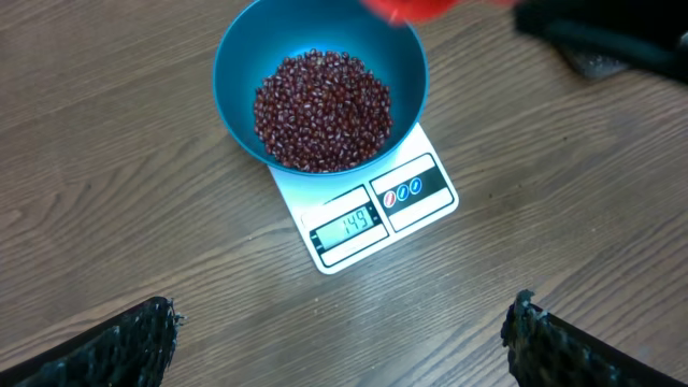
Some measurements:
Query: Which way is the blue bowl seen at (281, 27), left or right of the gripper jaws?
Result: left
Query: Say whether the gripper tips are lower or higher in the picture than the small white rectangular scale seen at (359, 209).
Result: lower
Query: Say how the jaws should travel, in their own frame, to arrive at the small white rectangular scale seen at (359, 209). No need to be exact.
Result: right: 1 centimetre, then down: 9 centimetres, then forward: 22 centimetres
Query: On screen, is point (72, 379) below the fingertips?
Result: yes
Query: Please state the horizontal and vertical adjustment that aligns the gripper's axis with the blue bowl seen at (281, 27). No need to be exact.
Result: left: 6 centimetres, then up: 7 centimetres
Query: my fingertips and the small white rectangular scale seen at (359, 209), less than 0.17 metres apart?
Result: no
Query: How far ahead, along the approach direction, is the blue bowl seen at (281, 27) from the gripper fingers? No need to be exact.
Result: roughly 28 centimetres
